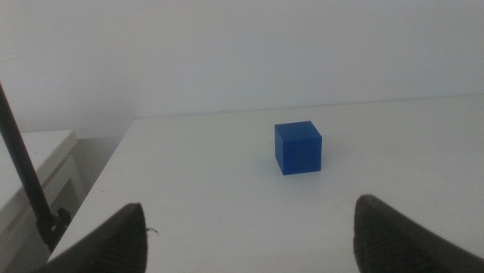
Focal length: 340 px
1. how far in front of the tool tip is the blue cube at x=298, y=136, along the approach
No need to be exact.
That'd be 30 cm.
